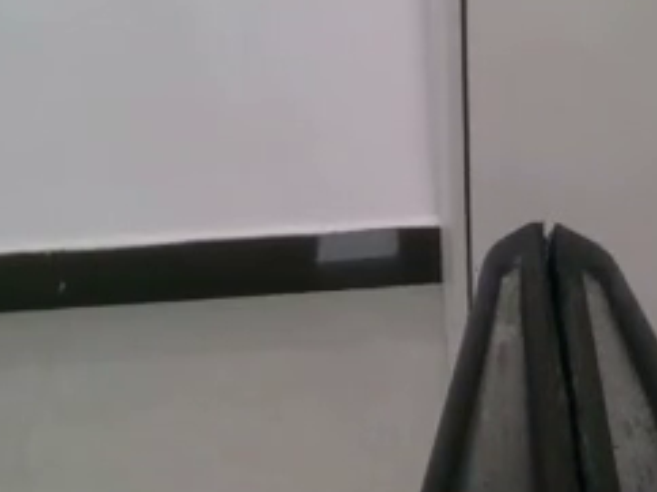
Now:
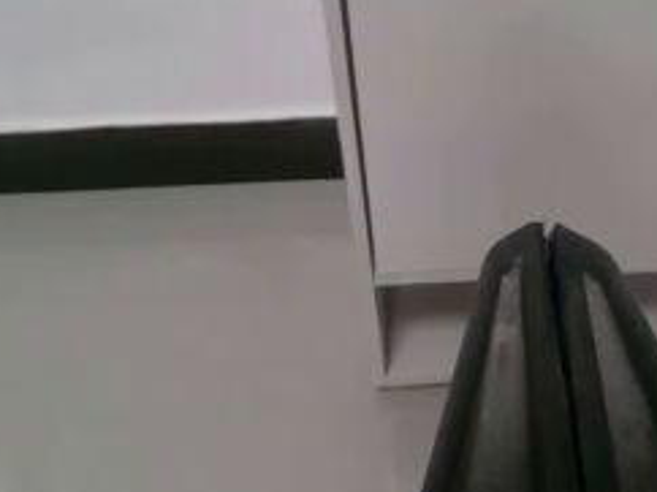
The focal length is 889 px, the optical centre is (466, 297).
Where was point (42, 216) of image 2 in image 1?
[140, 324]
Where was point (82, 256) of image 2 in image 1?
[180, 359]
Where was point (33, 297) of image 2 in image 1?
[137, 397]
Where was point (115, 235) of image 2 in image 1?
[210, 339]
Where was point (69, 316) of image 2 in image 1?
[171, 414]
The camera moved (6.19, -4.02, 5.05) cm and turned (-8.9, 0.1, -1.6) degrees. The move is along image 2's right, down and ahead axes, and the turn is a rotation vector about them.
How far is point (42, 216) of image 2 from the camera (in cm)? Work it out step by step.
Same point in image 1: (140, 324)
Lens distortion: small
Without the rotation = (140, 324) rotated by (8.9, -0.1, 1.6) degrees = (137, 176)
Disparity in x = 137 - 42 = 95 px
Pixels from centre = 137 - 466 = -329 px
Depth = (focal length × move right - pixels from centre × move ahead) / disparity = (889 × 6.19 - (-329) × 5.05) / 95 = (5502.91 - (-1661.45)) / 95 = 7164.36 / 95 = 75.4 cm
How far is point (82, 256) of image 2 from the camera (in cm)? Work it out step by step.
Same point in image 1: (180, 359)
Lens distortion: small
Without the rotation = (180, 359) rotated by (8.9, -0.1, 1.6) degrees = (178, 213)
Disparity in x = 178 - 82 = 96 px
Pixels from centre = 178 - 466 = -288 px
Depth = (focal length × move right - pixels from centre × move ahead) / disparity = (889 × 6.19 - (-288) × 5.05) / 96 = (5502.91 - (-1454.4)) / 96 = 6957.31 / 96 = 72.5 cm
